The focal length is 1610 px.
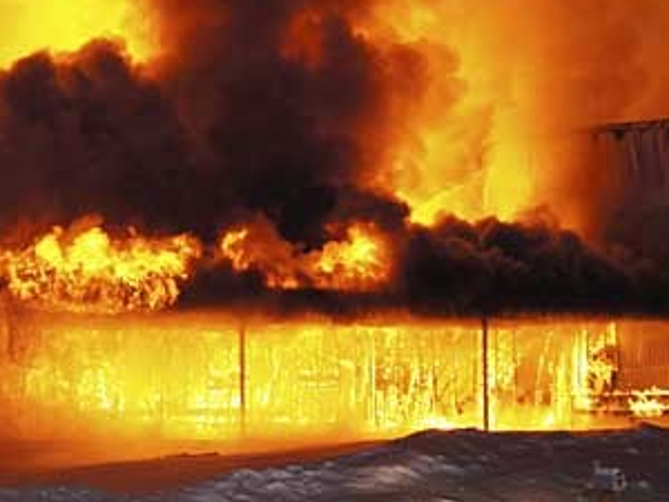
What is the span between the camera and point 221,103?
101 ft

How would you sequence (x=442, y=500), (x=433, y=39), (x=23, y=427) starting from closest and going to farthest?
(x=442, y=500)
(x=23, y=427)
(x=433, y=39)

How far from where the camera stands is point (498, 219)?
33.0m

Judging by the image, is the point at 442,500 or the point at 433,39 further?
the point at 433,39

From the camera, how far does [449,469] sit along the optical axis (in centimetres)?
2138

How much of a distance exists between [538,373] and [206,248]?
704 cm

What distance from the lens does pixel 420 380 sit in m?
30.6

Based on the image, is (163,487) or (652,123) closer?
(163,487)

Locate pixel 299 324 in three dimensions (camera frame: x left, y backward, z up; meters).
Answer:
(0.64, -29.66, -1.35)

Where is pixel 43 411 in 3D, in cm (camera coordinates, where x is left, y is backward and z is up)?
(532, -2933, -295)

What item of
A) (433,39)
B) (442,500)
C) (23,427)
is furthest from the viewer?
(433,39)

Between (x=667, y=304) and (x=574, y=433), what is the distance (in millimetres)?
8521

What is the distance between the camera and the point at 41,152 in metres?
29.3

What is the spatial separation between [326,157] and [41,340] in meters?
6.56

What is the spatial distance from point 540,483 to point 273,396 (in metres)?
9.65

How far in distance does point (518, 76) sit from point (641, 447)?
1559cm

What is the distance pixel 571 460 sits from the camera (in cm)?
2254

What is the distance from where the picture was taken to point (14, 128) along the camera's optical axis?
2958cm

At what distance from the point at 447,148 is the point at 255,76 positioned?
4936 mm

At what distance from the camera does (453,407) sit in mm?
30556

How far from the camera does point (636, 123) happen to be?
34.5 metres

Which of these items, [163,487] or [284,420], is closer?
[163,487]

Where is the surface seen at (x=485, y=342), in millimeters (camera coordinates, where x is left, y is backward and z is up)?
(-2801, -30525, -1701)
